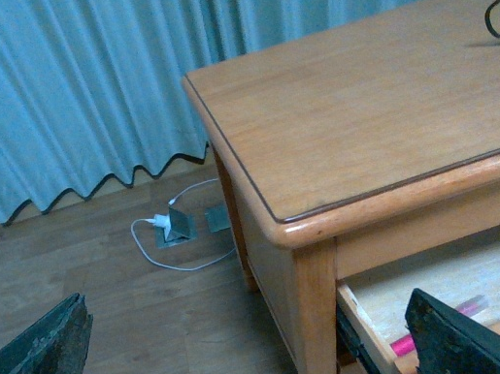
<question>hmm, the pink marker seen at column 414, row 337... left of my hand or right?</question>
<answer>right</answer>
